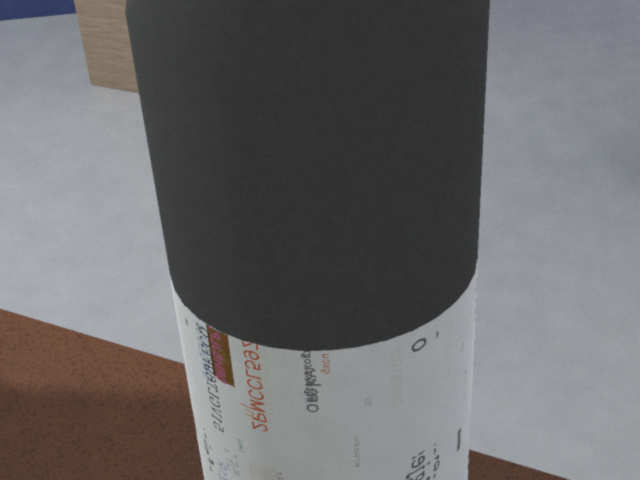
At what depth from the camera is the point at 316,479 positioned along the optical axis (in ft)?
0.902

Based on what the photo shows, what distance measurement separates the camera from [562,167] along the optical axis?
6.017 feet

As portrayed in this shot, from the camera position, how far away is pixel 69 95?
7.203ft

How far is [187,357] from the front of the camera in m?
0.283

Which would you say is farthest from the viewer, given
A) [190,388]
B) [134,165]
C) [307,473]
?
[134,165]

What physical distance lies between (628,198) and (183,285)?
1.587 m

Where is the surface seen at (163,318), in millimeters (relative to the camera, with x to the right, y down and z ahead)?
(-241, 121, 1526)

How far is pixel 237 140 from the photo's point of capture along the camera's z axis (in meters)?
0.218

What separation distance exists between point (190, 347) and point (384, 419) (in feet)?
0.188

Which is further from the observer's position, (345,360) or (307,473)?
(307,473)

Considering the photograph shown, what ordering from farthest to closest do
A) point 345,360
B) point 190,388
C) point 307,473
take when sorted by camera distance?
point 190,388 > point 307,473 > point 345,360

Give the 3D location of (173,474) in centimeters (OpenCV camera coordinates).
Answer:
(-6.3, 10.0, 42.3)

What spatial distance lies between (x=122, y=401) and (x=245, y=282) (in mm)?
241

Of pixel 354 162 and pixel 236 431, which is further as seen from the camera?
pixel 236 431

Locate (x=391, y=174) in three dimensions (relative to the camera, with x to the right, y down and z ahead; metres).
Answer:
(0.016, -0.015, 0.223)

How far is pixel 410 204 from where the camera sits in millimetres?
231

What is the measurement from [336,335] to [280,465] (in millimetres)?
51

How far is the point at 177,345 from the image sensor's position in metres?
1.471

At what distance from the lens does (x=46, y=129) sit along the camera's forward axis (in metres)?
2.066

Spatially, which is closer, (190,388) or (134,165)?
(190,388)

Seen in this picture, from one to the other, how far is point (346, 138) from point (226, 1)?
0.126 ft

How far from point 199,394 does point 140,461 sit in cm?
16.0

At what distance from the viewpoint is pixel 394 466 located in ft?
0.909
